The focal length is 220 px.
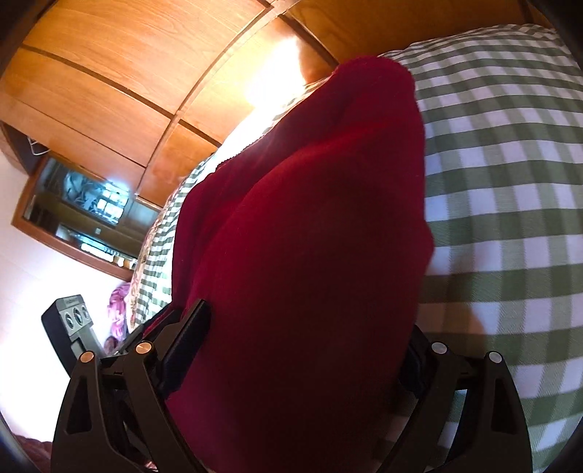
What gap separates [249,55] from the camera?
30.9cm

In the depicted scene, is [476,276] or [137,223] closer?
[476,276]

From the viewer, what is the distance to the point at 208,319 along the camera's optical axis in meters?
0.102

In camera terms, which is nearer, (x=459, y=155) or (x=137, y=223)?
(x=459, y=155)

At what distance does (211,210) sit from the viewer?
171 mm

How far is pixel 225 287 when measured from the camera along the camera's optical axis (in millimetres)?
104

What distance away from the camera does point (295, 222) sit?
0.094 meters

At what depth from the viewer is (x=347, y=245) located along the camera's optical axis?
8.5 centimetres

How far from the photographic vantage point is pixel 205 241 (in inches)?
6.45

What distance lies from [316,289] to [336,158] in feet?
0.191

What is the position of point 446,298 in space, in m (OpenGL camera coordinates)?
(0.077, -0.028, -0.091)

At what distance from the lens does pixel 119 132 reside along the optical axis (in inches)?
20.61

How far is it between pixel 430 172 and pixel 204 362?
0.168 meters

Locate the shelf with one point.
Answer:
(84,215)

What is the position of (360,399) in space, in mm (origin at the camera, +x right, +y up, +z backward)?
(27, -63, -72)

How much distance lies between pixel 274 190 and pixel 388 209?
54mm

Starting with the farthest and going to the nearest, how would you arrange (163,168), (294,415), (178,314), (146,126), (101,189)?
1. (101,189)
2. (163,168)
3. (146,126)
4. (178,314)
5. (294,415)

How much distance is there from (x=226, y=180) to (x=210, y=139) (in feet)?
1.617
